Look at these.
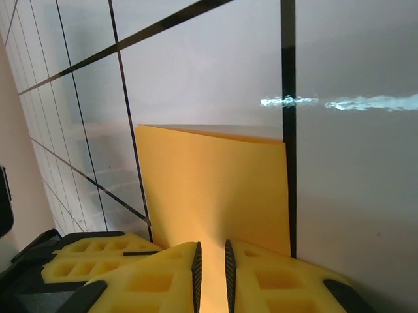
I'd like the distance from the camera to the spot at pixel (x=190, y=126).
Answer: Depth: 0.100 m.
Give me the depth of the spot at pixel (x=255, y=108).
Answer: Its depth is about 0.073 m.
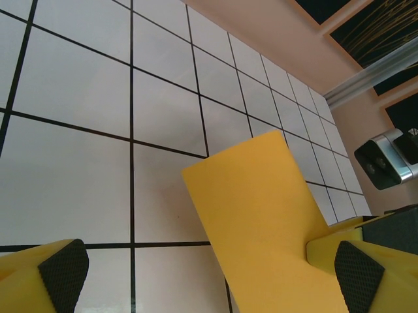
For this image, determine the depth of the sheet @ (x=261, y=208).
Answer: The camera is 0.192 m from the sheet @ (x=261, y=208).
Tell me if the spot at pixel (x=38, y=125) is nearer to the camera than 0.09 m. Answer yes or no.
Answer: No
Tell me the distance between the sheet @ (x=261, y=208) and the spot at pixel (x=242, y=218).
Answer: Straight line: 0.016 m.
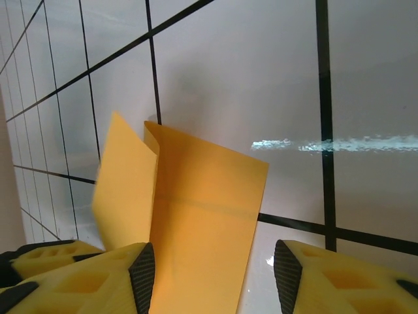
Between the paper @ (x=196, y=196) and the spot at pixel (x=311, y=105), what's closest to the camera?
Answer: It looks like the spot at pixel (x=311, y=105) is nearer.
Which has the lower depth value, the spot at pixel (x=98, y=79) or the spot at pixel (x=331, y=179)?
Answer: Pretty sure it's the spot at pixel (x=331, y=179).
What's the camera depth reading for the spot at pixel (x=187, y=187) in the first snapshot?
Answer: Estimated at 0.110 m.
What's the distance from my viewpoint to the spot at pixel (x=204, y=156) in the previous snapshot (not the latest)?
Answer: Approximately 0.315 m.
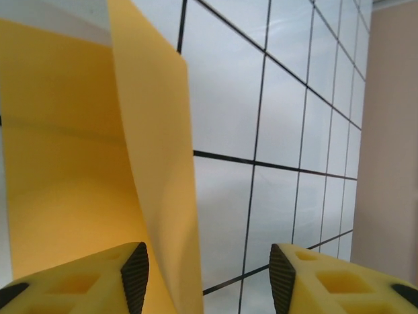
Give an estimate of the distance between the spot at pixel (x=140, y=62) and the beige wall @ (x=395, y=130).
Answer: Best guess: 0.597 m.
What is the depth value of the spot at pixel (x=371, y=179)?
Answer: Close to 0.570 m.
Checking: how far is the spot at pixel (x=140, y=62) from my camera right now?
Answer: Around 0.137 m.
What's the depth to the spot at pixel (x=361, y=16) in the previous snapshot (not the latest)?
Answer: 0.077 m.
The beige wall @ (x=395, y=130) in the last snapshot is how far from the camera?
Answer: Looks like 0.556 m.
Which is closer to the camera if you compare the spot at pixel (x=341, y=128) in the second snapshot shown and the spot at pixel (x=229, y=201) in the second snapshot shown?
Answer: Looks like the spot at pixel (x=229, y=201) in the second snapshot shown.
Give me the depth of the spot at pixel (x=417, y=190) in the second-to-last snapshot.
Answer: 0.074 m, roughly.
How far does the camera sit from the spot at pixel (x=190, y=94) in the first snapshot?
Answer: Depth: 0.095 m.
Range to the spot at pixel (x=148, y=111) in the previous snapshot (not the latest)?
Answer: Roughly 0.166 m from the viewpoint.
